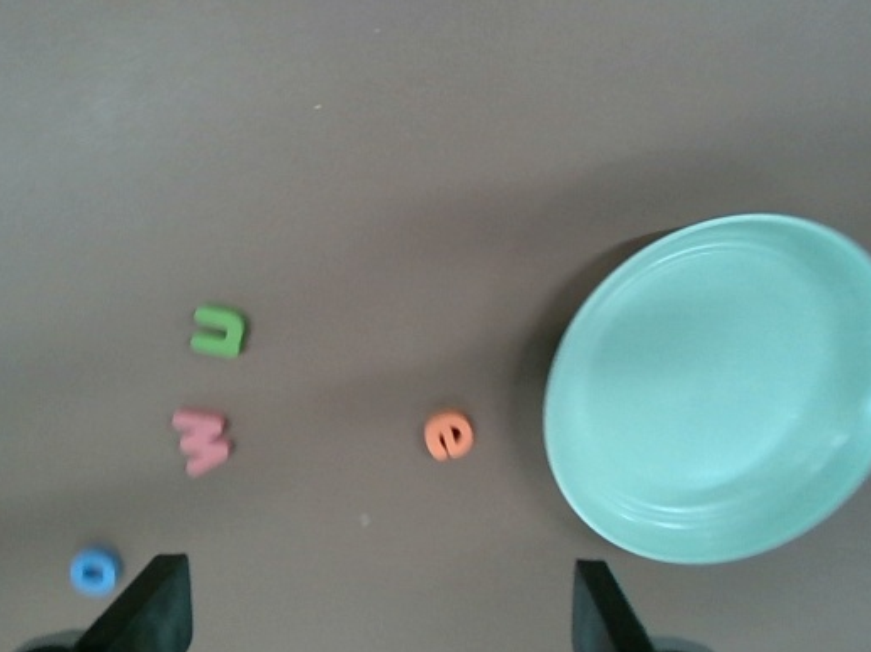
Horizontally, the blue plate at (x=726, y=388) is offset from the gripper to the right.
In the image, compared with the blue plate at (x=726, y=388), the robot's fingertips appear lower.
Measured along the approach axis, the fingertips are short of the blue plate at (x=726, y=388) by 201 millimeters.
